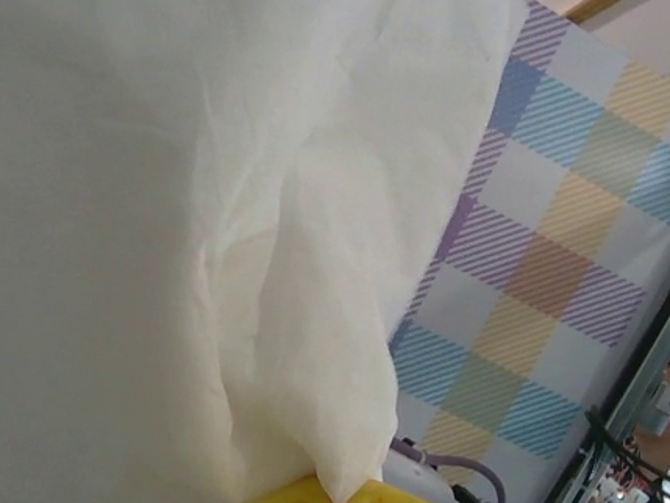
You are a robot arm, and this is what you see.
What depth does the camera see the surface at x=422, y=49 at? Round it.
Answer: About 5 in
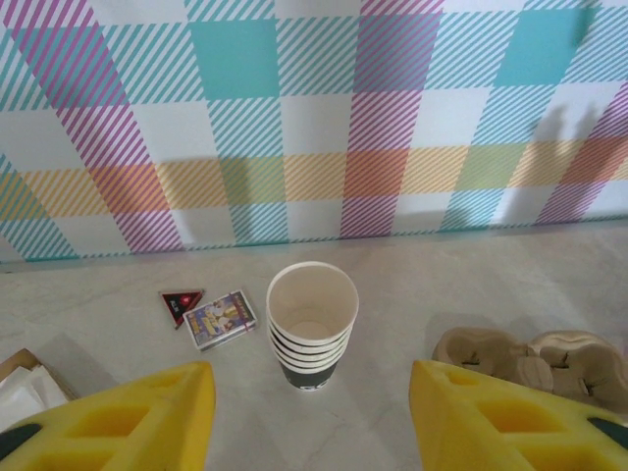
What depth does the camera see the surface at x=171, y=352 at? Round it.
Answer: About 20 in
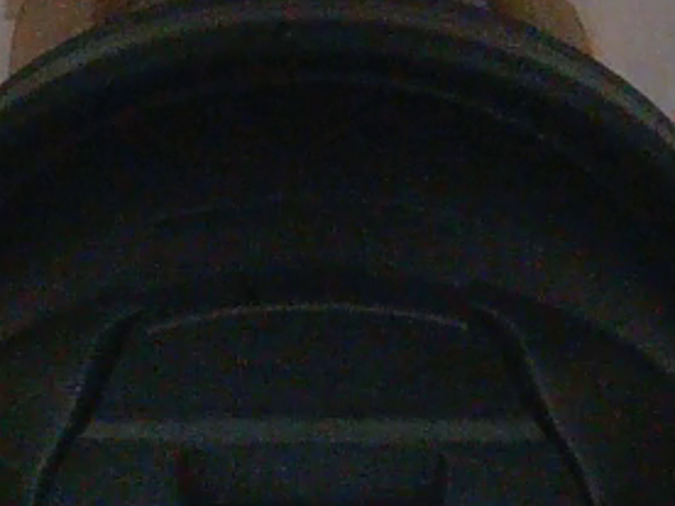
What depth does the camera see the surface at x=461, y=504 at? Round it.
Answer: About 3 in
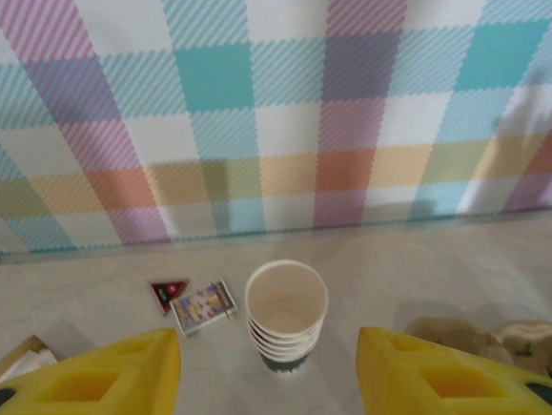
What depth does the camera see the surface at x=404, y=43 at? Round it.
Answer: About 17 in
